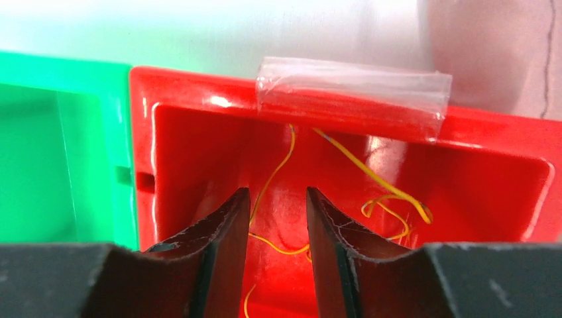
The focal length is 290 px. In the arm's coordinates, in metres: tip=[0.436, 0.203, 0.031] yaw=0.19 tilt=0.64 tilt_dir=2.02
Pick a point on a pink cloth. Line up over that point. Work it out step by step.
Pink cloth: pixel (496, 49)
Spot straight below the gripper: (281, 182)
Offset right in the picture ≈ 0.097 m
Offset up in the picture ≈ 0.070 m
Picture right, in the arm's axes = (cos(yaw), sin(yaw)) = (cos(0.19), sin(0.19)) = (0.982, 0.189)
Picture up, in the arm's axes = (-sin(yaw), cos(yaw)) = (-0.189, 0.982)
Move = offset right * picture right + offset up * picture up = 0.097 * (0.982, 0.189) + 0.070 * (-0.189, 0.982) = (0.082, 0.087) m
New position = tip + move = (0.436, 0.203) + (0.082, 0.087) = (0.518, 0.290) m
Length of the move = sqrt(0.082^2 + 0.087^2) = 0.120 m
Already lined up (within 0.02 m)? 0.120 >= 0.02, so no
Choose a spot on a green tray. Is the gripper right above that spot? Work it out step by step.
Green tray: pixel (69, 203)
Spot straight below the gripper: (281, 182)
Offset right in the picture ≈ -0.152 m
Offset up in the picture ≈ -0.027 m
Picture right, in the arm's axes = (cos(yaw), sin(yaw)) = (cos(0.19), sin(0.19)) = (0.982, 0.189)
Picture up, in the arm's axes = (-sin(yaw), cos(yaw)) = (-0.189, 0.982)
Move = offset right * picture right + offset up * picture up = -0.152 * (0.982, 0.189) + (-0.027) * (-0.189, 0.982) = (-0.144, -0.055) m
New position = tip + move = (0.436, 0.203) + (-0.144, -0.055) = (0.292, 0.148) m
Length of the move = sqrt((-0.144)^2 + (-0.055)^2) = 0.154 m
Lined up (within 0.02 m)? 0.154 >= 0.02, so no
